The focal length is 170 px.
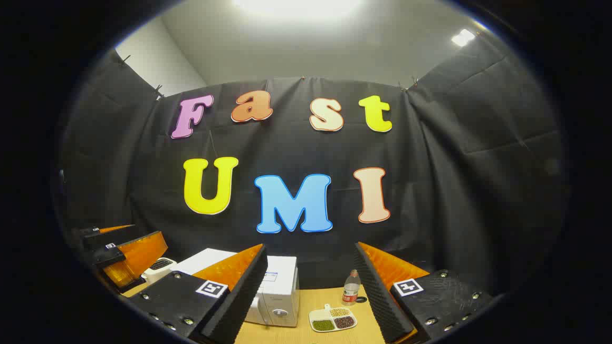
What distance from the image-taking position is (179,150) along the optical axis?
708mm

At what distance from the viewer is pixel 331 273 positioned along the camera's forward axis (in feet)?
2.13

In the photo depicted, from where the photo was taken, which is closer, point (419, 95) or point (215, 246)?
point (215, 246)

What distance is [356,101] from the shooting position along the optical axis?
865mm

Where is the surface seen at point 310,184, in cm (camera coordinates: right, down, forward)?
(2.0, 6.4, 74.7)

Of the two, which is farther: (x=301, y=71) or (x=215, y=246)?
(x=301, y=71)

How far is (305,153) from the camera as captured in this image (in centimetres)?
77.7

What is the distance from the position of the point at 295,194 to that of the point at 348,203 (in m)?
0.25

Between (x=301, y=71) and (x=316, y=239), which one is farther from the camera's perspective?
(x=301, y=71)

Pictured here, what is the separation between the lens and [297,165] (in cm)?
76.3

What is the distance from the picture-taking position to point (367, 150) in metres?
0.80

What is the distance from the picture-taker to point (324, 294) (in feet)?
1.84

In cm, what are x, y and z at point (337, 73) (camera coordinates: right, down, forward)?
(41.2, -150.0, 186.7)

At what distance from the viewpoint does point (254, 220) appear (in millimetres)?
694

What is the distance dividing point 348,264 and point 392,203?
0.40 metres

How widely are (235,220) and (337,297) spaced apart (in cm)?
60.5

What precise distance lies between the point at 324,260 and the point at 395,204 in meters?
0.46
